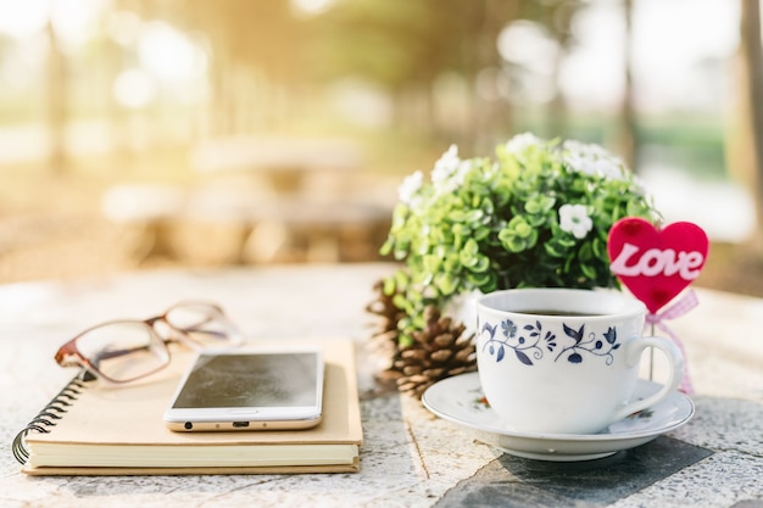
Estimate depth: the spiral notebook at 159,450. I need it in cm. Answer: around 62.0 centimeters
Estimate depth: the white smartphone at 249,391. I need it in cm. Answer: around 65.7 centimeters
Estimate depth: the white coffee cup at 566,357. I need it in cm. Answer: around 61.2 centimeters
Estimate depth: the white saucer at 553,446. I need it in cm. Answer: around 60.8 centimeters
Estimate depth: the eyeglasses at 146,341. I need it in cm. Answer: around 79.9 centimeters
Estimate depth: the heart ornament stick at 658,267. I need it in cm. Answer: around 69.3 centimeters
